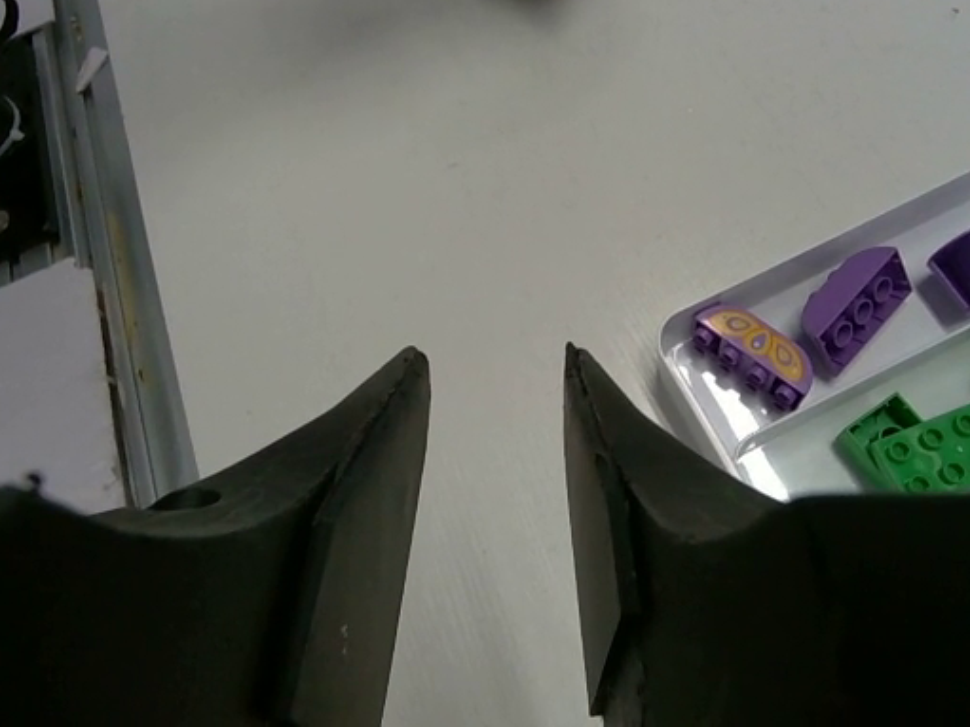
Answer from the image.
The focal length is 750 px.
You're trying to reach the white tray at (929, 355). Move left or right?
right
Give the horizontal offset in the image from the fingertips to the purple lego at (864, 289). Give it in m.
right by 0.174
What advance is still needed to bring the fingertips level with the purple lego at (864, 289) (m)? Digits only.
0.150
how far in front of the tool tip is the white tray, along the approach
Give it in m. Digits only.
0.120
